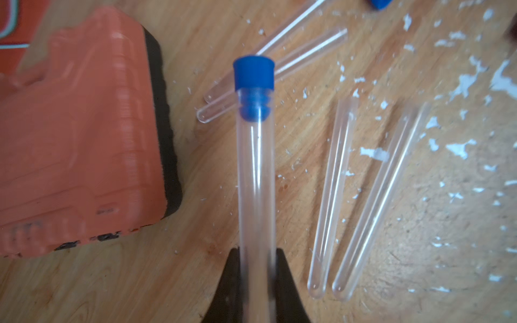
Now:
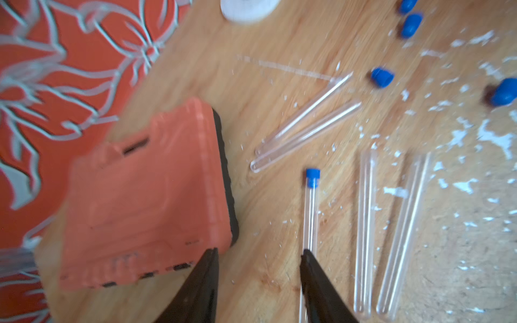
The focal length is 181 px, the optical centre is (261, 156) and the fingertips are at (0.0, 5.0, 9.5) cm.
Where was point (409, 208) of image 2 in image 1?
[387, 174]
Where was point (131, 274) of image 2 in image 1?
[38, 246]
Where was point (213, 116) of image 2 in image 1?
[145, 42]
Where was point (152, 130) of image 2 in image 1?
[51, 54]
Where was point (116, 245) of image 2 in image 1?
[16, 211]
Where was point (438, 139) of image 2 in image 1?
[439, 86]
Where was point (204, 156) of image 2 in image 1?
[122, 95]
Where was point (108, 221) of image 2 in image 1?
[4, 179]
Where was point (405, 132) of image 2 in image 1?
[398, 75]
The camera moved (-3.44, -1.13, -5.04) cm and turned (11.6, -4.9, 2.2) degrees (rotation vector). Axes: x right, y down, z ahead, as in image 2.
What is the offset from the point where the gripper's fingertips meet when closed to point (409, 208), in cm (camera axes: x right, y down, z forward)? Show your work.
In image 1: (387, 174)
Lens distortion: small
Without the rotation = (387, 174) rotated by (-11.6, 4.9, -2.2) degrees = (419, 209)
Disparity in x = 419 - 409 = 10 px
Pixels from centre = 419 - 261 = 158 px
Depth = (focal length * move right - pixels from centre * move ahead) / disparity = (181 * (-3.44) - 158 * (-5.04)) / 10 = (-622.64 - (-796.32)) / 10 = 173.68 / 10 = 17.4 cm
Right of the camera ~ 14.2 cm
Down from the camera ~ 4.7 cm
Offset = (right, down, depth) - fingertips = (14.2, 4.7, 17.4) - (0.0, 5.0, 9.5) = (14.2, -0.3, 7.9) cm
Is that point where the fingertips would close? no
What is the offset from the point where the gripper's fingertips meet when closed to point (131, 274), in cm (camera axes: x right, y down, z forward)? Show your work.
In image 1: (38, 246)
Lens distortion: small
Without the rotation = (38, 246) rotated by (-11.6, 4.9, -2.2) degrees = (52, 294)
Disparity in x = 52 - 131 = -79 px
Pixels from centre = 52 - 261 = -209 px
Depth = (focal length * move right - pixels from centre * move ahead) / disparity = (181 * (-3.44) - (-209) * (-5.04)) / (-79) = (-622.64 - 1053.36) / (-79) = -1676 / (-79) = 21.2 cm
Right of the camera ~ -15.3 cm
Down from the camera ~ 13.1 cm
Offset = (right, down, depth) - fingertips = (-15.3, 13.1, 21.2) - (0.0, 5.0, 9.5) = (-15.3, 8.1, 11.7) cm
Is that point where the fingertips would close? no
